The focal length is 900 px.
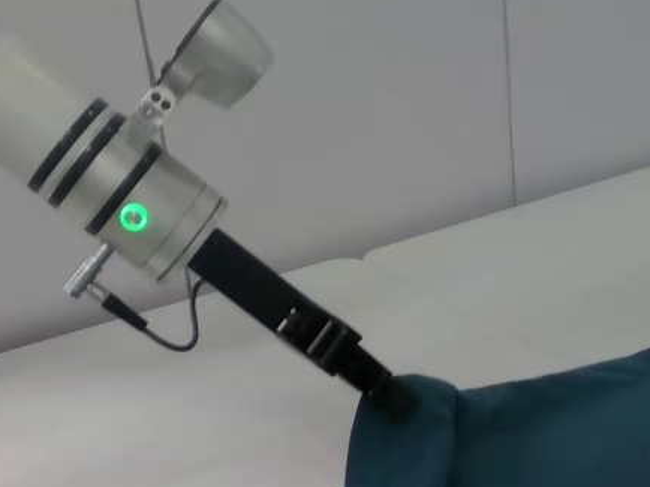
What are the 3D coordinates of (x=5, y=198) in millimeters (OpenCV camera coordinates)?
(-275, -39, 773)

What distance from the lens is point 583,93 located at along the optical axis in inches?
39.83

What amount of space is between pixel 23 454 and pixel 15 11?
0.35 metres

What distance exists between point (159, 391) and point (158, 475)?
11.8cm

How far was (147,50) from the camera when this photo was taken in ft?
2.57

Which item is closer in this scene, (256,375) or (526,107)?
(256,375)

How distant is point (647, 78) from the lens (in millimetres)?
1048

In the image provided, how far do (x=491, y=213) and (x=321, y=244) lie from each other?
209mm

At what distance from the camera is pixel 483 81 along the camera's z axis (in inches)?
37.25

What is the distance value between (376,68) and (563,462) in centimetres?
46.8

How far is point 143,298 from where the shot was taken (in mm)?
857

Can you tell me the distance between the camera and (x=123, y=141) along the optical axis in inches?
17.77

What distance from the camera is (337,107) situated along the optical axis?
881 mm

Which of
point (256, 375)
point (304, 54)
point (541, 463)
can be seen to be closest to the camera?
point (541, 463)

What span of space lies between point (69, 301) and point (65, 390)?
0.13 metres

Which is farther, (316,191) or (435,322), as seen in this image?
(316,191)

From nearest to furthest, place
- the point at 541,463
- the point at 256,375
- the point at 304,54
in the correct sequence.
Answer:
the point at 541,463
the point at 256,375
the point at 304,54

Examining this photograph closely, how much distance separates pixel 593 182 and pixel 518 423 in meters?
0.55

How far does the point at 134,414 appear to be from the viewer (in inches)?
26.04

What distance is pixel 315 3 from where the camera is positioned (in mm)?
837

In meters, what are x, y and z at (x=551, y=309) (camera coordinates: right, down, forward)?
(0.183, 0.053, 0.746)

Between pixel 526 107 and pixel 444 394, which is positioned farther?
pixel 526 107

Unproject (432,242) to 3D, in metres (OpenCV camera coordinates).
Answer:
(0.111, -0.002, 0.942)
